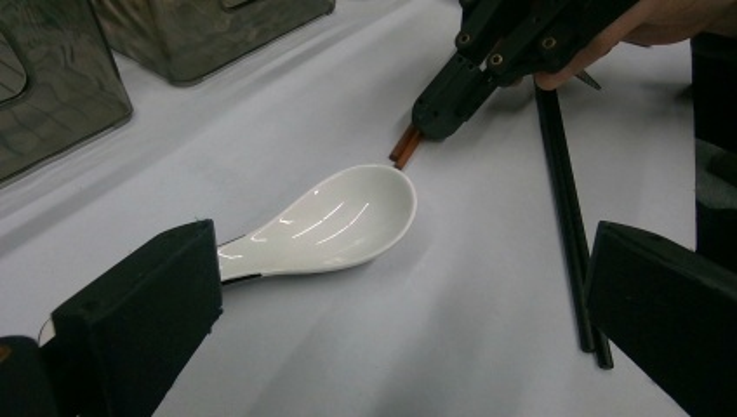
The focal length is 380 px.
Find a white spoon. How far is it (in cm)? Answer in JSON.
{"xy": [346, 221], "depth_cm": 15.4}
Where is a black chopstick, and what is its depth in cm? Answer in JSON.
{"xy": [591, 339], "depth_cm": 14.5}
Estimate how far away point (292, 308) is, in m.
0.139
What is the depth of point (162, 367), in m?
0.067
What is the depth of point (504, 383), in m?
0.133
